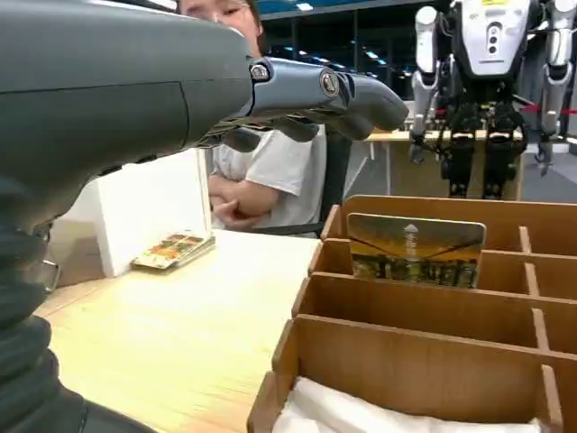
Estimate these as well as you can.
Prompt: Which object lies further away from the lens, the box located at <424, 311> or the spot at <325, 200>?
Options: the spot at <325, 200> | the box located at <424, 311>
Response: the spot at <325, 200>

